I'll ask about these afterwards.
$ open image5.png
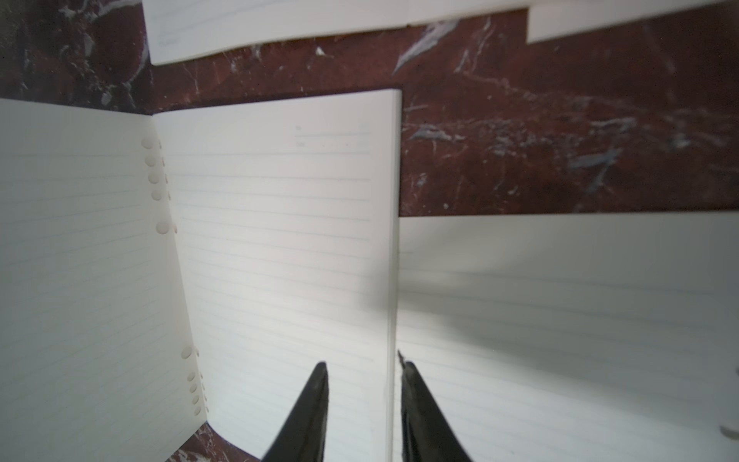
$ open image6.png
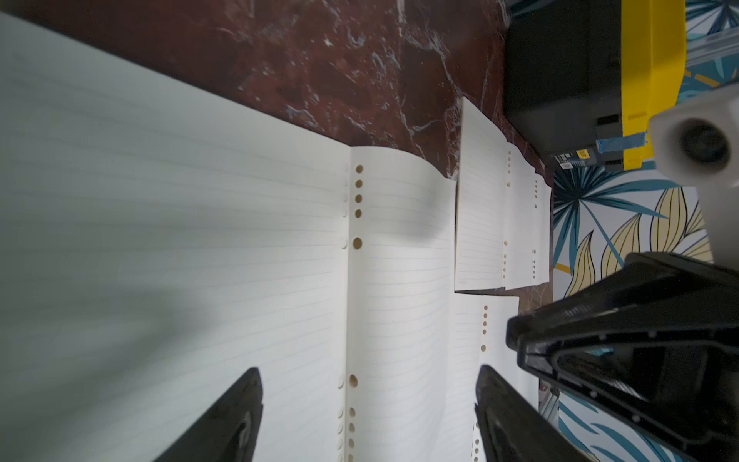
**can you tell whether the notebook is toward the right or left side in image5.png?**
left

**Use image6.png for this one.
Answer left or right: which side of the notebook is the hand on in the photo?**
left

